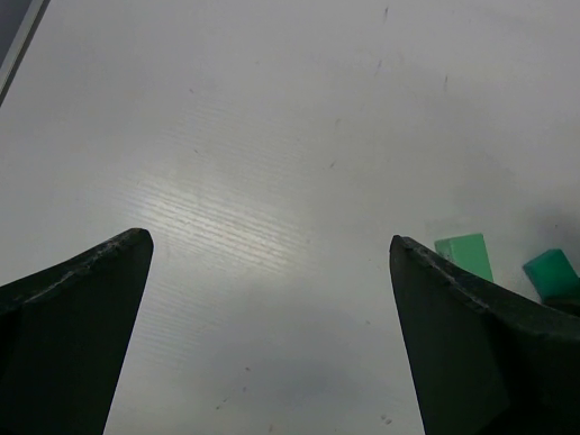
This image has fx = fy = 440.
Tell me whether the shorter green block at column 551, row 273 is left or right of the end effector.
It's right for the shorter green block at column 551, row 273.
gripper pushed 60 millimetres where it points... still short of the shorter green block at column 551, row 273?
Yes.
